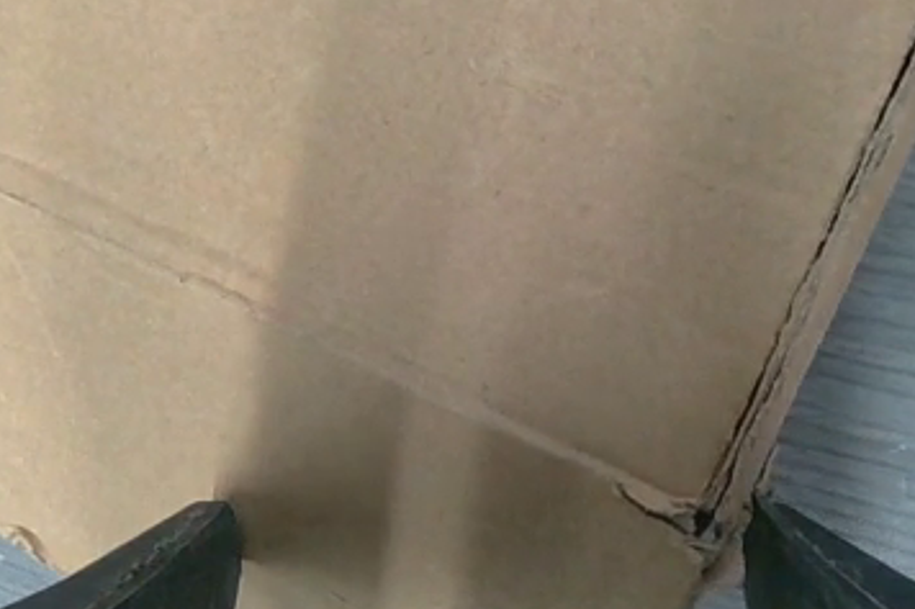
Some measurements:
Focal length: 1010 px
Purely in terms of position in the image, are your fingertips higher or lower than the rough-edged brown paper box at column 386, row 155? lower
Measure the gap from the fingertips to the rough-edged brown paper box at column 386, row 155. about 2.1 inches
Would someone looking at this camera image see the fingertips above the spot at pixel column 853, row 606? yes
